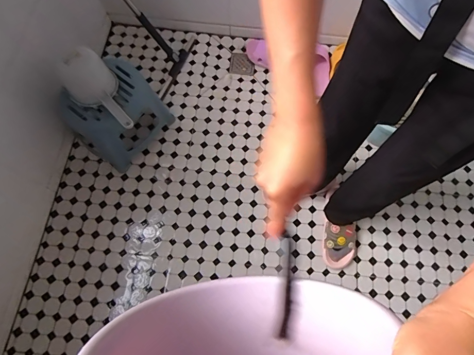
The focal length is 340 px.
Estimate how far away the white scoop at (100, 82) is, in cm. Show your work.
Edges: (68, 57), (129, 129)
Real span ≈ 26.7 cm
Span in the image = √((129 − 68)² + (129 − 57)²) = 94 px
Distance = focal length × real span / span in the image = 340 × 26.7 / 94 = 96.6 cm
